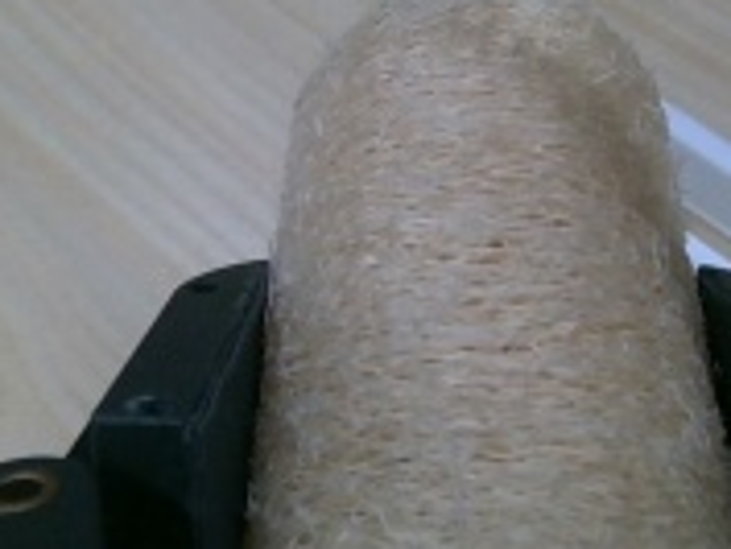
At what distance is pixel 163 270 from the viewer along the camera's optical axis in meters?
0.171

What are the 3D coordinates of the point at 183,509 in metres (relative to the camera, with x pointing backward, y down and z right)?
(-0.067, 0.017, -0.013)

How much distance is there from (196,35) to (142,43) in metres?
0.012

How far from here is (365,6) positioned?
0.207m

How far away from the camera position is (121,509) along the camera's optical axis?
6.7cm

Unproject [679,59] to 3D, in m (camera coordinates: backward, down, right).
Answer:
(-0.199, -0.048, 0.071)

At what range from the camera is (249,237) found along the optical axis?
17.5 centimetres

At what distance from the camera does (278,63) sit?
0.649ft

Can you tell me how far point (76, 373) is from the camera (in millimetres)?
161

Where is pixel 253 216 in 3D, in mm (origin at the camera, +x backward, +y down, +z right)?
(-178, -11, -22)

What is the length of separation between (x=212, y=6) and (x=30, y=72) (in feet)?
0.140

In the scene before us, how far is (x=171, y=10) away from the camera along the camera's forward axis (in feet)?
0.675

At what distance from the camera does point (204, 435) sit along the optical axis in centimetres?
6.7

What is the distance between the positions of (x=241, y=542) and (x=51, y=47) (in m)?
0.157

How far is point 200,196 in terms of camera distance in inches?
7.09
